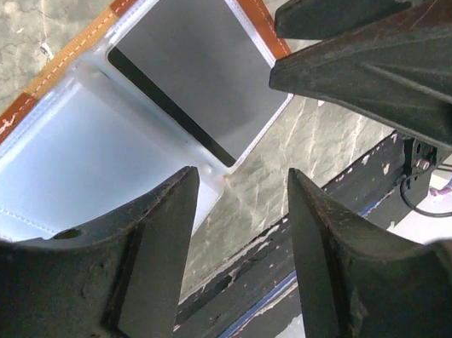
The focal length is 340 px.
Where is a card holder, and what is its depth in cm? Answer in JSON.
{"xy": [169, 93], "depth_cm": 14.4}
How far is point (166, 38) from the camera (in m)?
0.136
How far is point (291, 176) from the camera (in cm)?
13.6
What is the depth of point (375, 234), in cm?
7.7
